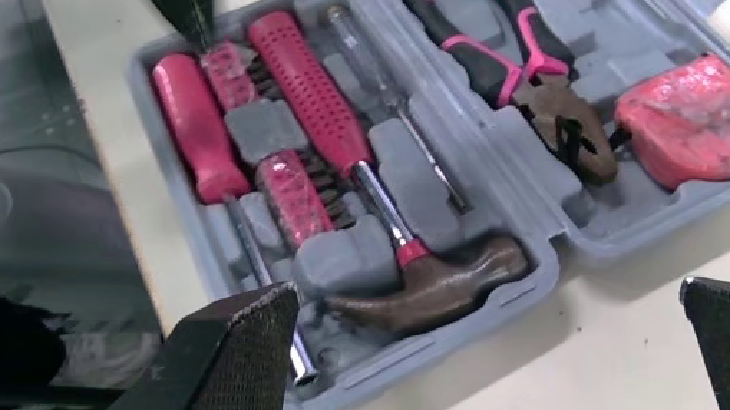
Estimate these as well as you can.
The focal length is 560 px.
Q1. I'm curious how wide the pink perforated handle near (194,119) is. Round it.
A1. Roughly 0.02 m.

